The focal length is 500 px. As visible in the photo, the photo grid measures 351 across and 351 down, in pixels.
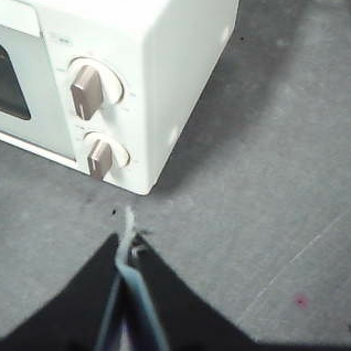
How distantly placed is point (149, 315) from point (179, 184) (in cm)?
34.4

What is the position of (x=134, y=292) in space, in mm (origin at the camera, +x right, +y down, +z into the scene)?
(-9, 25, 106)

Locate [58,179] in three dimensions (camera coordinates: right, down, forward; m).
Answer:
(-0.103, 0.004, 0.431)

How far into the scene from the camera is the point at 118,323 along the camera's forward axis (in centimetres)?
11.1

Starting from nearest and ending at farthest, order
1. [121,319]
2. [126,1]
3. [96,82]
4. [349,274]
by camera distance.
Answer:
[121,319], [126,1], [96,82], [349,274]

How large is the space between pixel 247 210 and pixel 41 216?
173 millimetres

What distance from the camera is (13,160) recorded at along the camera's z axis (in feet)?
1.440

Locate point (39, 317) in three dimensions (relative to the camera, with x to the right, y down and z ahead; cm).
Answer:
(-2.3, 2.4, 8.5)

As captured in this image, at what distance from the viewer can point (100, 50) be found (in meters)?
0.265

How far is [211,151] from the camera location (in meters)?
0.451

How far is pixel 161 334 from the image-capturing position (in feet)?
0.271

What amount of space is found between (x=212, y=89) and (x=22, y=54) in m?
0.230

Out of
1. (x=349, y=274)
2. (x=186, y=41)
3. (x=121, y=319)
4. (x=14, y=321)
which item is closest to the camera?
(x=121, y=319)

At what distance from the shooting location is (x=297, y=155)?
452mm

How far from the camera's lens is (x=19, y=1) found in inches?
10.13

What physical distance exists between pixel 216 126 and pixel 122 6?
0.229 metres

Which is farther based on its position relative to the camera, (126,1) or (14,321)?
(14,321)

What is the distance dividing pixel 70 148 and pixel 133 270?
288mm

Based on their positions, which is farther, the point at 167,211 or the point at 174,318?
the point at 167,211

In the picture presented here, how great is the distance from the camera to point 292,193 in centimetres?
43.2

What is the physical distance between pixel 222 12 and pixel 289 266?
207mm

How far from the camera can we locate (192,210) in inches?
16.58

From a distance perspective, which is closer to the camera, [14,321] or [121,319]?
[121,319]
